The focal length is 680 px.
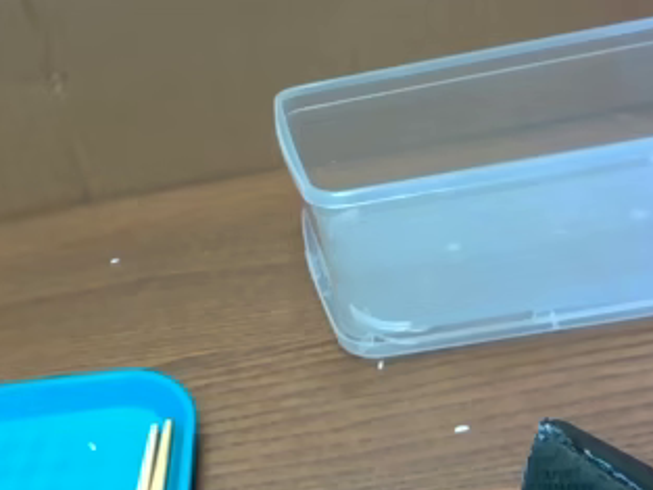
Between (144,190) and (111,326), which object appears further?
(144,190)

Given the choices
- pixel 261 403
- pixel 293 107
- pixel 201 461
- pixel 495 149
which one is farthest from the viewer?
pixel 495 149

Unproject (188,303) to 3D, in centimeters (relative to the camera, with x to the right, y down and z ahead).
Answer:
(-9.5, 4.0, 45.6)

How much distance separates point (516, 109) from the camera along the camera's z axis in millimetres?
513

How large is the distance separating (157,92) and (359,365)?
0.322 metres

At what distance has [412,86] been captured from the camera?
19.15 inches

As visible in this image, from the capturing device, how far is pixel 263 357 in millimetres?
401

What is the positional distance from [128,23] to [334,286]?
31.3 centimetres

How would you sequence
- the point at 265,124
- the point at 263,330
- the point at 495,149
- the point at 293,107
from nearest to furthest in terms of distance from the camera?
the point at 263,330, the point at 293,107, the point at 495,149, the point at 265,124

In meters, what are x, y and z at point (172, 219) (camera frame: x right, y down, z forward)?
(-0.133, -0.021, 0.571)

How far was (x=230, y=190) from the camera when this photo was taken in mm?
606

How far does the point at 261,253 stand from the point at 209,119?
0.527 feet

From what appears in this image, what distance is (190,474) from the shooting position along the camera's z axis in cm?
30.6

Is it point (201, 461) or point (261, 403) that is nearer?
point (201, 461)

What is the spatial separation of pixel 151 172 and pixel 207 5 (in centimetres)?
16.3

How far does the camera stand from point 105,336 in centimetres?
43.2

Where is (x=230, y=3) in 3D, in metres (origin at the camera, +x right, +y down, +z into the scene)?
(-0.080, -0.201, 0.547)

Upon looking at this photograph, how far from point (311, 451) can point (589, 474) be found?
0.262m

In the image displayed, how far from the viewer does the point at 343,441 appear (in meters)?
0.341

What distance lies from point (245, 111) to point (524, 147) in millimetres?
231

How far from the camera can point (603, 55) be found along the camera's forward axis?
1.655ft

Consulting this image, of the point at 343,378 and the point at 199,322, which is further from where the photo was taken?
the point at 199,322

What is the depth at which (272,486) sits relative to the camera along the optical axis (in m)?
0.320
